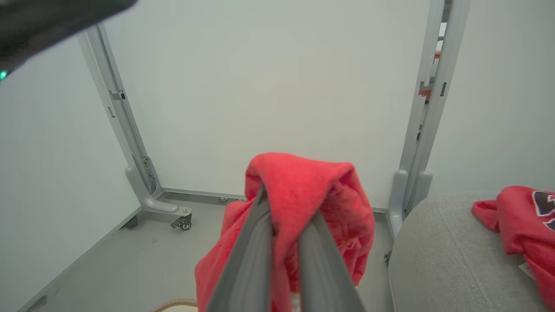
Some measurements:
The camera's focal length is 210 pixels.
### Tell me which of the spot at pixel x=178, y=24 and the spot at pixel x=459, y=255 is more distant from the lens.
the spot at pixel x=178, y=24

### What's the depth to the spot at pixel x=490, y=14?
42.9 cm

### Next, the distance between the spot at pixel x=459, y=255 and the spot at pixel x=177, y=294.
64.3 cm

